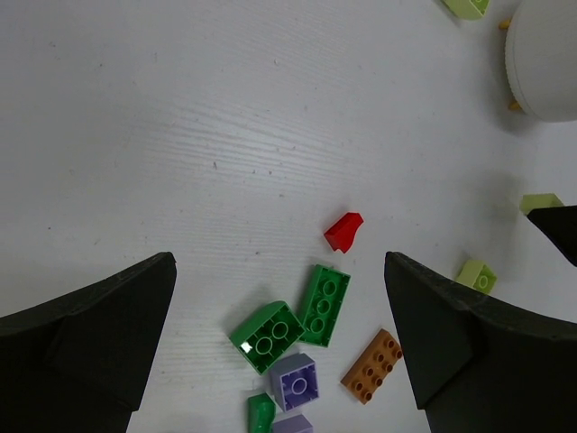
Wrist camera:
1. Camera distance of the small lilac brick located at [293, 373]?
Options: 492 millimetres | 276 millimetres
276 millimetres
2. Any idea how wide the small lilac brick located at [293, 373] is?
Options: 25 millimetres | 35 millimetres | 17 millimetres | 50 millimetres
35 millimetres
